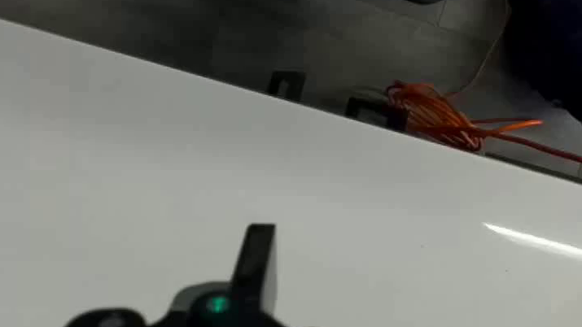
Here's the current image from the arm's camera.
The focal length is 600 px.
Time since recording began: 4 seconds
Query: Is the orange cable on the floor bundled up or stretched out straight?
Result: Mostly bundled up
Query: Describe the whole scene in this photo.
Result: A glossy white surface fills most of the view, with part of a black gripper showing a green spot at the bottom edge. Beyond the surface is a grey floor with a bundle of orange cable on it, and something dark sits in the upper right corner.
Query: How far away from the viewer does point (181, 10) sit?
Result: 123.2cm
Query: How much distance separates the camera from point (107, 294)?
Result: 43.7cm
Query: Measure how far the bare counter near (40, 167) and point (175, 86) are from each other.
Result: 10.7cm
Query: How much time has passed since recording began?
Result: 4 seconds have passed since recording began.
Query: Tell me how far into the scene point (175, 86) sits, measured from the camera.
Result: 42.0cm
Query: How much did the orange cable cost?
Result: The photo can't show that
